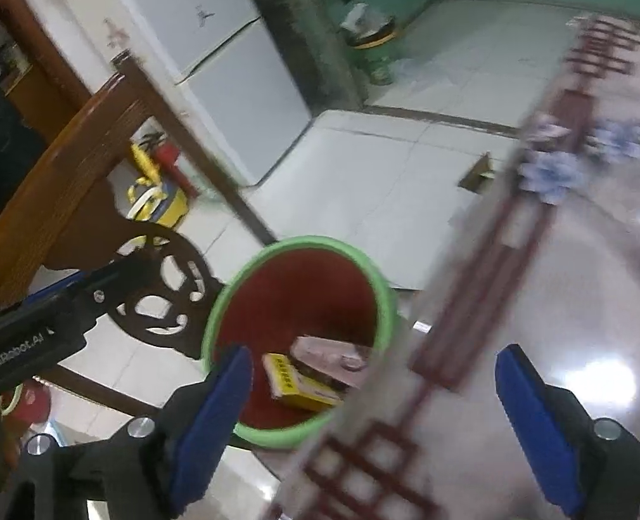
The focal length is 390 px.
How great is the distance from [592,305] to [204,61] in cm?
150.7

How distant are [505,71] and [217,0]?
131.9 cm

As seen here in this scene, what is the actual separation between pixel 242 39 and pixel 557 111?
55.50 inches

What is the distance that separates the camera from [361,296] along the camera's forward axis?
49.8 centimetres

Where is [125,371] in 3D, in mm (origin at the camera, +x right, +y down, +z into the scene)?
(-850, 474, 1487)

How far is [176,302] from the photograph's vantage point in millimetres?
547

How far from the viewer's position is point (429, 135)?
147.6cm

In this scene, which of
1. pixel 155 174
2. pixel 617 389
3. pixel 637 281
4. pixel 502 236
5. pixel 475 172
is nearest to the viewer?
pixel 617 389

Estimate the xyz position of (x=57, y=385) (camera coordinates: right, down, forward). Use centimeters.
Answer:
(-33.8, 15.6, 39.2)

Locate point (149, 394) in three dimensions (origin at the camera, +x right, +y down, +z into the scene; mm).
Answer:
(-680, 522, 1365)

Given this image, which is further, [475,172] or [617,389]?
[475,172]

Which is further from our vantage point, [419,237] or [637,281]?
[419,237]

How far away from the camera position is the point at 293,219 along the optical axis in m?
1.535

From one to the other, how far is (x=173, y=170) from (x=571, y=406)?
1.893 m

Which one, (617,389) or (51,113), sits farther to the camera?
(51,113)

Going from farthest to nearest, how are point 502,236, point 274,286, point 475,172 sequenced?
point 475,172 → point 274,286 → point 502,236

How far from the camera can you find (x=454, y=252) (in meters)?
0.312

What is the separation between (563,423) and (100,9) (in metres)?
1.686

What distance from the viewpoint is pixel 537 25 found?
1.658m

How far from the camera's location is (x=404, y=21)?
6.850 ft

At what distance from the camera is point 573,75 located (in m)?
0.356

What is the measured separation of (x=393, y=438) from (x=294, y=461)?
8.8 cm

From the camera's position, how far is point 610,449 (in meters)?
0.057
